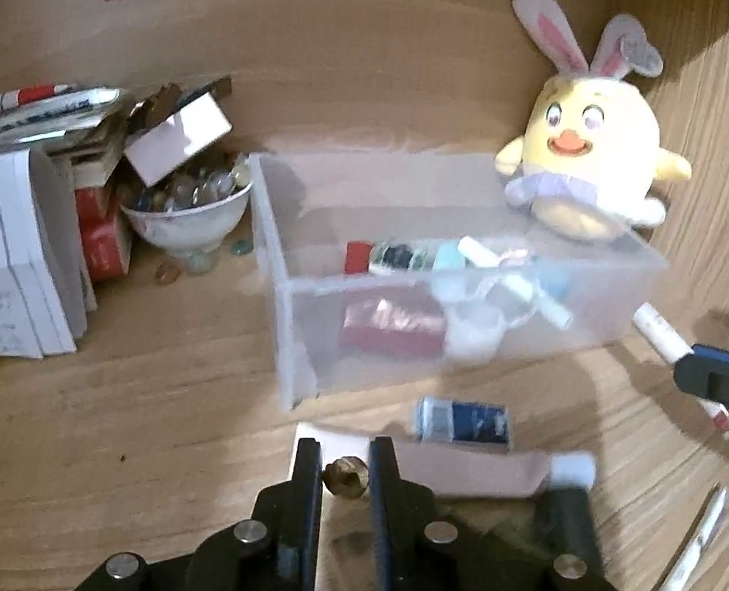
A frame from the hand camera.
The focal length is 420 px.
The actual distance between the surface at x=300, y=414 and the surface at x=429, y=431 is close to 6.4 cm.
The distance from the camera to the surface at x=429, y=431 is 19.3 cm.
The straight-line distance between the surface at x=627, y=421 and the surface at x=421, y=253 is 17.9 cm.
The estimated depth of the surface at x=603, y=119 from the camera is 32.1 cm.
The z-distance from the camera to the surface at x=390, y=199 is 32.5 cm.
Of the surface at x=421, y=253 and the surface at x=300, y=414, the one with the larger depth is the surface at x=421, y=253.
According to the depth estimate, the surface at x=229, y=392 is 20.8 cm from the camera.
